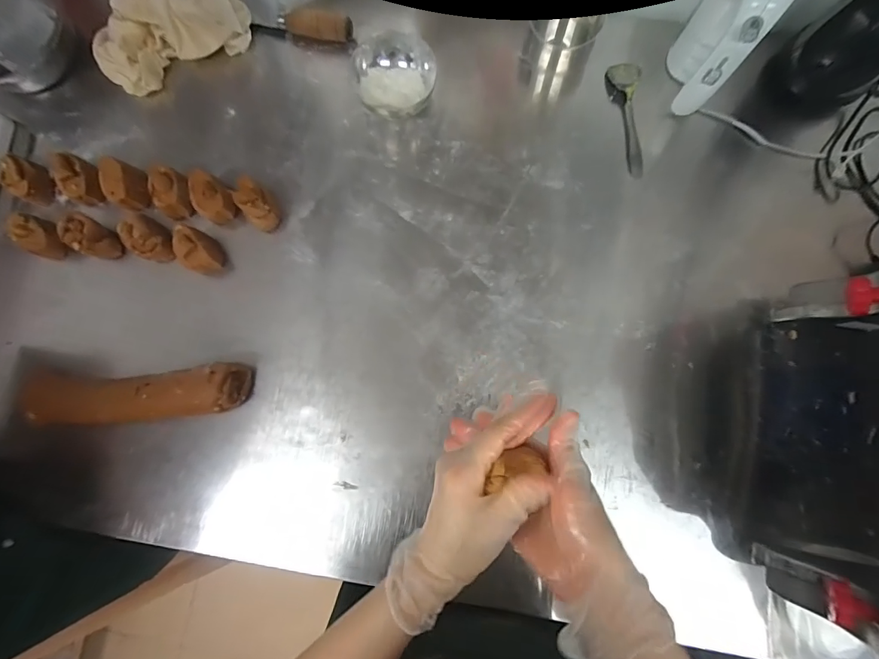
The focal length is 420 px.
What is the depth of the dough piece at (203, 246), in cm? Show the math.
Edge pixels: (172, 237), (227, 266)
Real span across the line of sight: about 8.1 cm
Apparent span = sqrt((227 - 172)^2 + (266 - 237)^2) = 62 px
Distance from the camera = focal length * real span / apparent span = 420 * 8.1 / 62 = 54.9 cm
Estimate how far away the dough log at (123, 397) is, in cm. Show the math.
Edge pixels: (19, 401), (254, 387)
Real span across the line of sight: about 29.3 cm
Apparent span = sqrt((254 - 19)^2 + (401 - 387)^2) = 235 px
Distance from the camera = focal length * real span / apparent span = 420 * 29.3 / 235 = 52.4 cm
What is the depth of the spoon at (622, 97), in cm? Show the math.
Edge pixels: (630, 63), (632, 176)
Real span across the line of sight: about 15.3 cm
Apparent span = sqrt((632 - 630)^2 + (176 - 63)^2) = 113 px
Distance from the camera = focal length * real span / apparent span = 420 * 15.3 / 113 = 56.9 cm
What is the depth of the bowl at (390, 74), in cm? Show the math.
Edge pixels: (395, 31), (395, 117)
Real span across the line of sight: about 11.5 cm
Apparent span = 117 - 31 = 86 px
Distance from the camera = focal length * real span / apparent span = 420 * 11.5 / 86 = 56.2 cm
